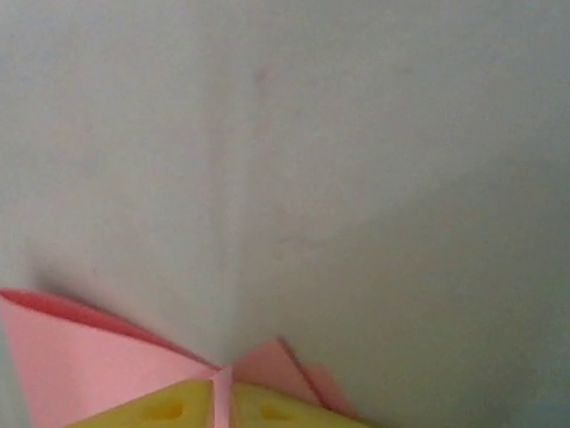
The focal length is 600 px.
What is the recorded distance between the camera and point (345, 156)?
0.067m

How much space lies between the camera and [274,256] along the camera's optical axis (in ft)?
0.259

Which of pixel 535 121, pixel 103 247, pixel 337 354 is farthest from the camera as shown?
pixel 103 247

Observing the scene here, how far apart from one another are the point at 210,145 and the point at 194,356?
0.123 ft

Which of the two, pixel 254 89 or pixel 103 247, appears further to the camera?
pixel 103 247

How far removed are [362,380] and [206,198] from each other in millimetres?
32

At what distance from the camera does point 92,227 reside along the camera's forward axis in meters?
0.103

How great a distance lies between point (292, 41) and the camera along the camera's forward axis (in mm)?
66

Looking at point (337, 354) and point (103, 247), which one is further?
point (103, 247)

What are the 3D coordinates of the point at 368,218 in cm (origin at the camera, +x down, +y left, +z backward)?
(0.0, -0.9, -6.8)

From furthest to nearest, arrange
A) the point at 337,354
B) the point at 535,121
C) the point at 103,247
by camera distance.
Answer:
the point at 103,247 → the point at 337,354 → the point at 535,121

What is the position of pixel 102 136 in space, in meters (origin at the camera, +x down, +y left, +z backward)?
(-0.012, 0.029, -0.093)

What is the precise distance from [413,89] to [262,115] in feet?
0.064

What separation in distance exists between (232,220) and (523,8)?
4.4 cm

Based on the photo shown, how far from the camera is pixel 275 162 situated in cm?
7.3

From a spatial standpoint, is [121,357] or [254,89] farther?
[121,357]

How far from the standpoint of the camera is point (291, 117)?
70mm

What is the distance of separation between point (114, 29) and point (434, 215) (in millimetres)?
52

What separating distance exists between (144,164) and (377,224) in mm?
39

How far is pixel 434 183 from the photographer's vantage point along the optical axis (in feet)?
0.204

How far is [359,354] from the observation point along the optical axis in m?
0.076

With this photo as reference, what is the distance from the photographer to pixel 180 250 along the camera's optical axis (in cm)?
9.0

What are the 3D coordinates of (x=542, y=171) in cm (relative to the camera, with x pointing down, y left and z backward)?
(-0.4, -2.3, -5.6)
